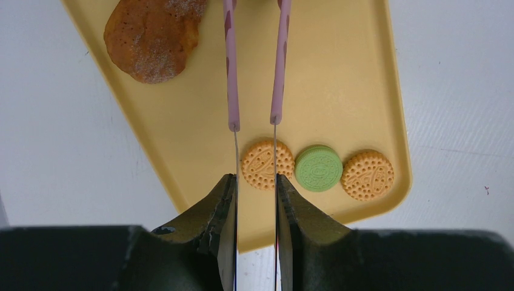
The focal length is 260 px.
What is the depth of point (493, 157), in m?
0.251
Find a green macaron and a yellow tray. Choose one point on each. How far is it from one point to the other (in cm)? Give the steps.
Green macaron: pixel (318, 168), depth ≈ 24.4 cm
Yellow tray: pixel (343, 111), depth ≈ 23.2 cm
Gap across the image ≈ 5.4 cm
Depth gap = 24.4 − 23.2 = 1.2 cm
Distance = √(gap across the image² + depth gap²) = √(5.4² + 1.2²) = 5.5 cm
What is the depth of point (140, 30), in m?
0.187
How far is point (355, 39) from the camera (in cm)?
21.0
